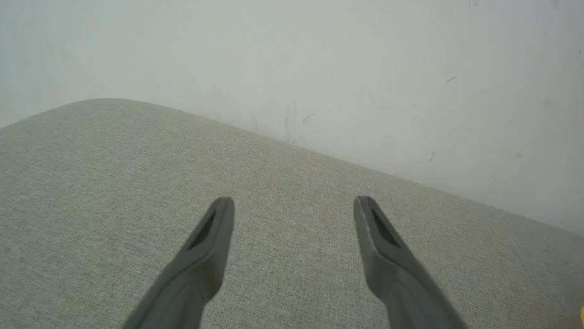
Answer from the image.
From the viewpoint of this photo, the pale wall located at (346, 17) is 46.4 centimeters away.
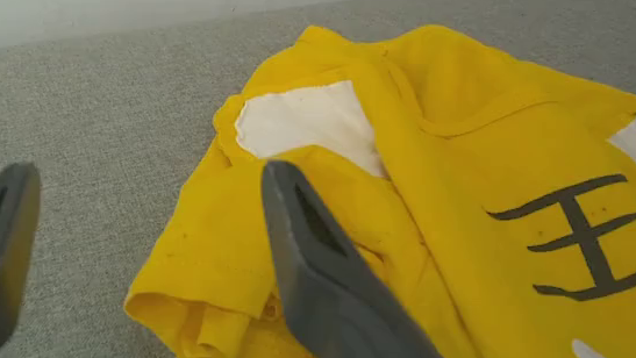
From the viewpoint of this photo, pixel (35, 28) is 41.9 centimeters away.
